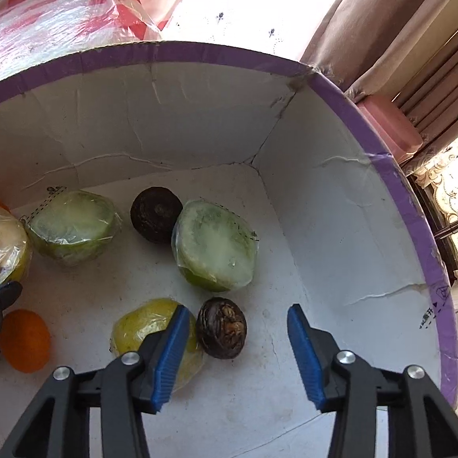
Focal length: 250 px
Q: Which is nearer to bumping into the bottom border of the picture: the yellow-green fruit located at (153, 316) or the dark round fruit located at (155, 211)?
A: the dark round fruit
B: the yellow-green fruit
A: B: the yellow-green fruit
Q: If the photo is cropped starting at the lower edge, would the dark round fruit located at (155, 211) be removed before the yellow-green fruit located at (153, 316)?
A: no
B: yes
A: A: no
